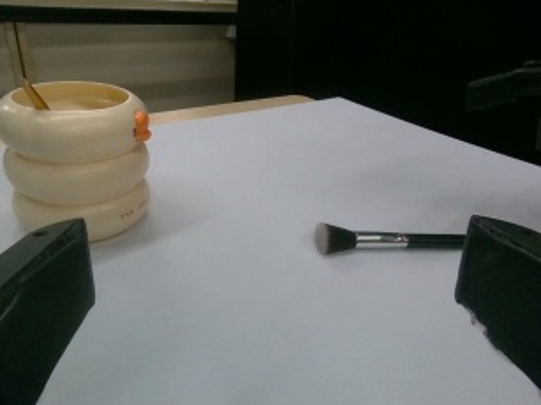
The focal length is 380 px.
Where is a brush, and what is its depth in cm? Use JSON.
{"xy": [335, 240], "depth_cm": 29.8}
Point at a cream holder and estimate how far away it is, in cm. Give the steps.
Position in the image: (76, 152)
Edges: (4, 161), (148, 161)
Span in pixels = 148 − 4 = 144 px
Real span ≈ 9.7 cm
Depth = focal length × real span ÷ span in pixels = 380 × 9.7 ÷ 144 = 25.6 cm
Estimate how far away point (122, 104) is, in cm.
26.2
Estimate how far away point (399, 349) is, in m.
0.227
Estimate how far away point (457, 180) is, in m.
0.445
